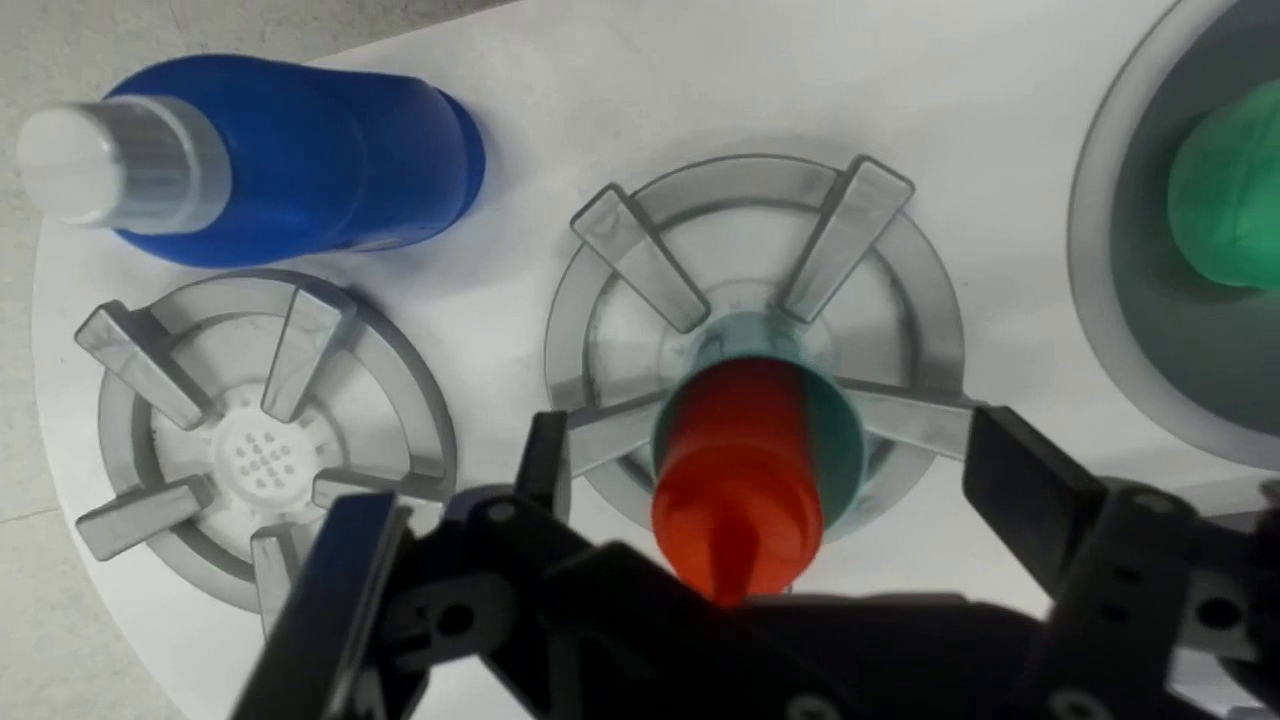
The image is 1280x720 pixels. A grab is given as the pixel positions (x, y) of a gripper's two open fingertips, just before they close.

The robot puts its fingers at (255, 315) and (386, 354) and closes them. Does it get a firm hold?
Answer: Yes

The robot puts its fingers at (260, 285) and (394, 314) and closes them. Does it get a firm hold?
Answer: No

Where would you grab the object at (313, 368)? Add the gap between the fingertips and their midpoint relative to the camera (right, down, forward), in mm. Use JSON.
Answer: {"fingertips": [[257, 323], [364, 380]], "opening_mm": 40, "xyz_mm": [-109, -3, 244]}

